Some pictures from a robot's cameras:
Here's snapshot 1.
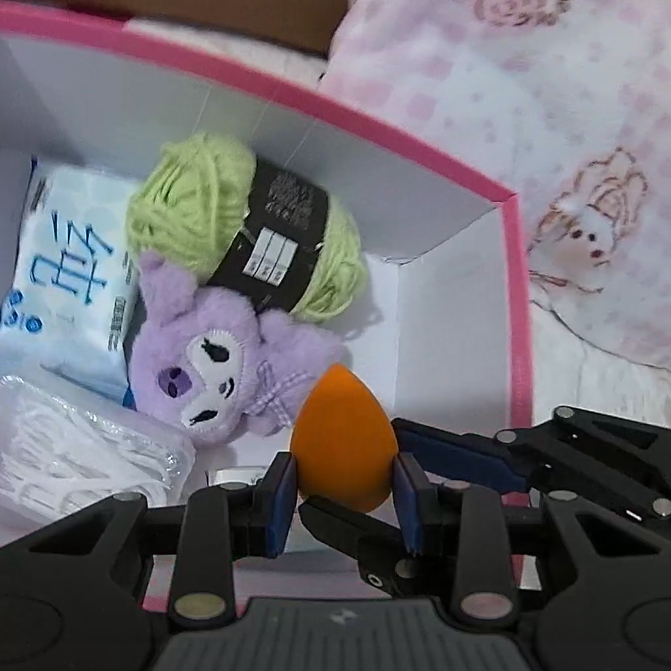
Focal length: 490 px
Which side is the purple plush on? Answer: Left
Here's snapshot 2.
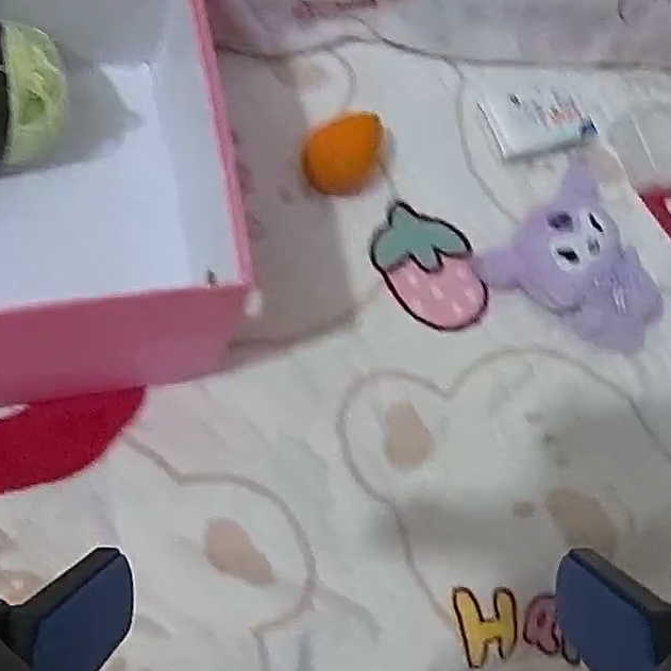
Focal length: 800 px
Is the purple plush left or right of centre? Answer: Right
